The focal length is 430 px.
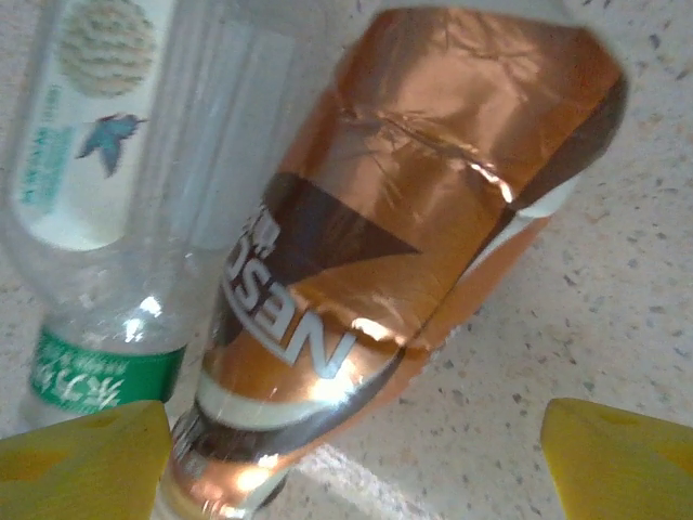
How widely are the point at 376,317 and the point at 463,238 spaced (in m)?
0.02

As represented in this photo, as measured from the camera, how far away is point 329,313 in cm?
7.9

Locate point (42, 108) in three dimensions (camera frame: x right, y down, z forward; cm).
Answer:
(-6.8, -3.5, 9.4)

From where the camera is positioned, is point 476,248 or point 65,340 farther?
point 65,340

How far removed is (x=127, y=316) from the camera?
10.8 centimetres

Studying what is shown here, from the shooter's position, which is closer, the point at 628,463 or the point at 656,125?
the point at 628,463

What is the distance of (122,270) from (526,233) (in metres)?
0.09

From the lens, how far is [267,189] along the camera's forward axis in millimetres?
88

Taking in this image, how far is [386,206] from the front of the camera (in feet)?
0.24

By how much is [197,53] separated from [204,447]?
0.09 metres

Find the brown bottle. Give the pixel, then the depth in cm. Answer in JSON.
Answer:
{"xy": [357, 249], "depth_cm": 7.4}

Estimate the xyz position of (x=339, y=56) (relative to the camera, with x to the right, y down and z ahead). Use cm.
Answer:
(-0.3, -6.7, 13.7)

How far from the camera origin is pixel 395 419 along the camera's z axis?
13.4 cm

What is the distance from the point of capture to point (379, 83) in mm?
71

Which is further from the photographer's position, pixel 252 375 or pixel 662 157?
pixel 662 157

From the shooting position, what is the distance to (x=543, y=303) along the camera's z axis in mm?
122

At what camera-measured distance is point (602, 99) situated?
0.224ft
